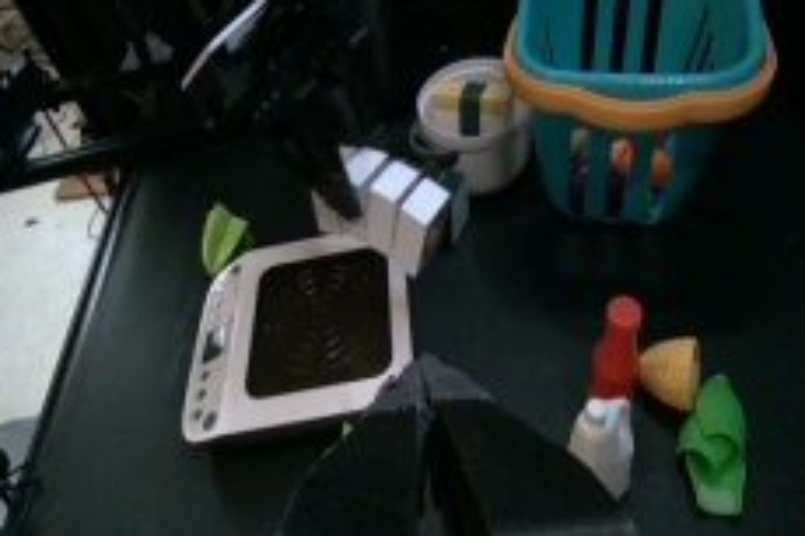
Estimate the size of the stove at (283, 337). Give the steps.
Actual span ~ 16.6 cm
Opposite edges: (193, 347), (409, 324)
Apparent span = sqrt((409 - 193)**2 + (347 - 324)**2) = 217 px
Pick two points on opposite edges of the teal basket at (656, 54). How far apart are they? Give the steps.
Actual span ~ 17.4 cm
Opposite edges: (515, 97), (767, 34)
Apparent span = sqrt((767 - 515)**2 + (97 - 34)**2) = 260 px
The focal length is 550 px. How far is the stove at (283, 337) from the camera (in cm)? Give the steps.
Depth = focal length * actual span / apparent span = 550 * 16.6 / 217 = 42.1 cm
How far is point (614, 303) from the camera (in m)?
0.336
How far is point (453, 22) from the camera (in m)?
0.680
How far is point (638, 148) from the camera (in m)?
0.416
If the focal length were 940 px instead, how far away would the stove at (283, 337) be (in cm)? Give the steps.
Depth = focal length * actual span / apparent span = 940 * 16.6 / 217 = 71.9 cm
